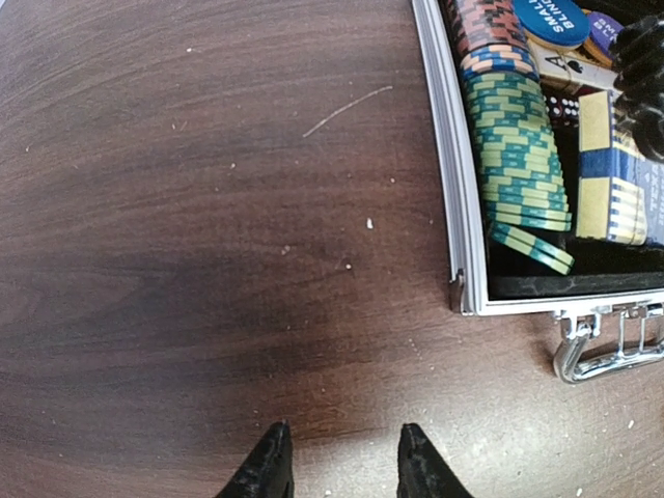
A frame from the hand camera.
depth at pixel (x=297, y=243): 15.5 centimetres
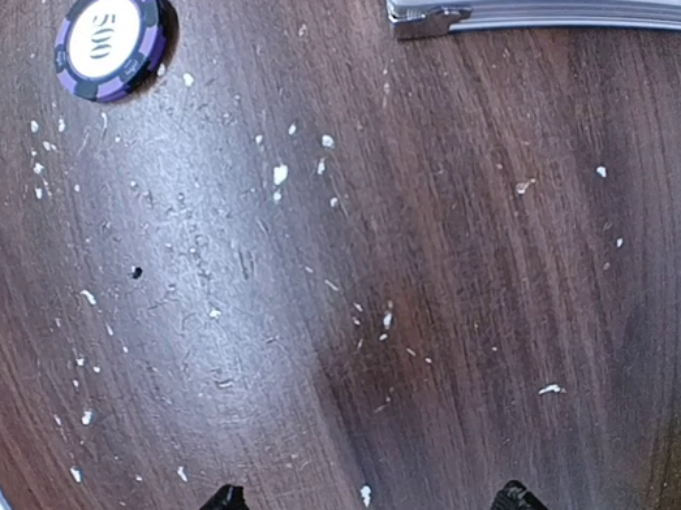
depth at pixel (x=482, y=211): 11.5 centimetres
